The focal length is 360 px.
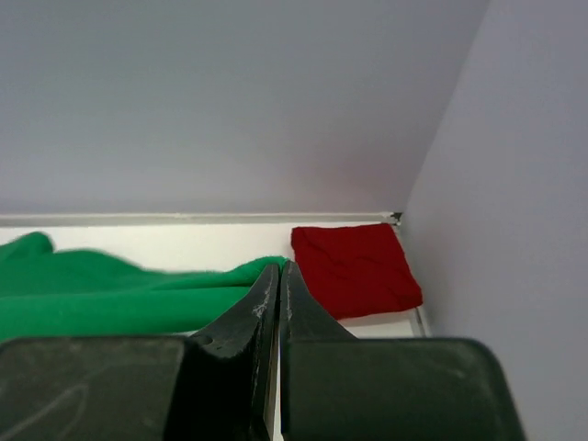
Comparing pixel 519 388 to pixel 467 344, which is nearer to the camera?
pixel 467 344

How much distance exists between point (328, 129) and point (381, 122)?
0.105 meters

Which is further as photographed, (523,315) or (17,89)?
(17,89)

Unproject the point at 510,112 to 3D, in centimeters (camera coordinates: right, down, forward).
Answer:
(31.1, -16.0, 52.1)

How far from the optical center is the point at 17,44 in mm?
558

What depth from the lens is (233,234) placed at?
2.758 ft

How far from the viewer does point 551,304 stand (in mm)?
451

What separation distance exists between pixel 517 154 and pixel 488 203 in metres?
0.095

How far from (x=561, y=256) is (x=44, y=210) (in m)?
0.993

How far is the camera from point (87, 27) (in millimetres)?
545

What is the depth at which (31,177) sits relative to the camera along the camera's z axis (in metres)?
0.757

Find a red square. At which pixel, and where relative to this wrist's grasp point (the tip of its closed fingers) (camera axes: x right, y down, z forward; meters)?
[354, 268], offset (0.121, 0.071, 0.574)

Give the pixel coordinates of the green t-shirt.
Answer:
(111, 294)

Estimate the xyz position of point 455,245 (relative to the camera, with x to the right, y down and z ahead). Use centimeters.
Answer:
(29.9, 4.2, 67.9)

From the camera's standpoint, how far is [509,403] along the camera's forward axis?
0.102 feet

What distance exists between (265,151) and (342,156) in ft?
0.531

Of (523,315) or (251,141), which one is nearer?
(523,315)

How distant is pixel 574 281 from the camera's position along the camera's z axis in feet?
1.369

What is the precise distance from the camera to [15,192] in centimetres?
78.5
